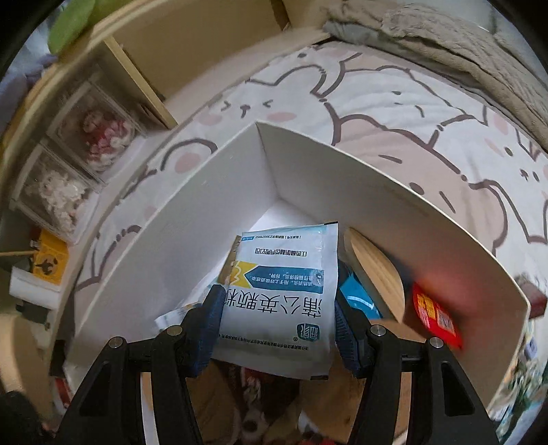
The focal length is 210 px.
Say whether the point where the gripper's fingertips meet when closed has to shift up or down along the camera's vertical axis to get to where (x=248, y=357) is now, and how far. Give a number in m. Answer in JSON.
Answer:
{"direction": "down", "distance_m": 0.024}

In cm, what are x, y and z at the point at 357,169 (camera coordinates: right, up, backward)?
(5.3, 4.4, -12.5)

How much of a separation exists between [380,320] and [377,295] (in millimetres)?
22

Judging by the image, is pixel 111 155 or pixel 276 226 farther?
pixel 111 155

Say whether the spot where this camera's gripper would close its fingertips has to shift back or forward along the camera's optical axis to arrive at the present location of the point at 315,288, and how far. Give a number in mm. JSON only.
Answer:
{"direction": "back", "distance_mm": 23}

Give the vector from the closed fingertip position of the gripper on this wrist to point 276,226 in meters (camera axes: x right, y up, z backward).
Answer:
(-0.001, 0.048, -0.112)

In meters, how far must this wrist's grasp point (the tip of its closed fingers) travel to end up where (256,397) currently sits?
0.091

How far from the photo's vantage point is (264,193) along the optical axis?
0.224 metres

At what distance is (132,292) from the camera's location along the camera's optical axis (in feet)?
0.476

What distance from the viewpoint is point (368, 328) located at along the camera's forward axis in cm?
7.7

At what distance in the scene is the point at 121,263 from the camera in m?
0.125

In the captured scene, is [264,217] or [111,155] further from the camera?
[111,155]

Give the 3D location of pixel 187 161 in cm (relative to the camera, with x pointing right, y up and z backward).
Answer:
(-14.2, 12.2, -30.5)

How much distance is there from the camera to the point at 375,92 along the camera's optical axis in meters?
0.296

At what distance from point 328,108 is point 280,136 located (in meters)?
0.224

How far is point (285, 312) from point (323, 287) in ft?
0.077

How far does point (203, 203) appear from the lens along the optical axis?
164 mm

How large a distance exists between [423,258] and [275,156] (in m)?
0.152

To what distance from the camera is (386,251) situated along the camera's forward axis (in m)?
0.171

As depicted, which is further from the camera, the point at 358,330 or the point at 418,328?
the point at 418,328

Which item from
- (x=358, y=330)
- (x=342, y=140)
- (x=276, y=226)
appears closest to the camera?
(x=358, y=330)

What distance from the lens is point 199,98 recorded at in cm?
36.6

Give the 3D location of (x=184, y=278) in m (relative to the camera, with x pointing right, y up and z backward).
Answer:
(-0.090, -0.041, -0.192)

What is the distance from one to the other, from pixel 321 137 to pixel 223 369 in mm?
306

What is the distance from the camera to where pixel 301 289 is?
0.350ft

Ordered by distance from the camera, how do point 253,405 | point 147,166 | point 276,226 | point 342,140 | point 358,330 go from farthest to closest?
point 147,166 > point 342,140 > point 276,226 > point 253,405 > point 358,330

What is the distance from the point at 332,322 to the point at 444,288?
0.406 feet
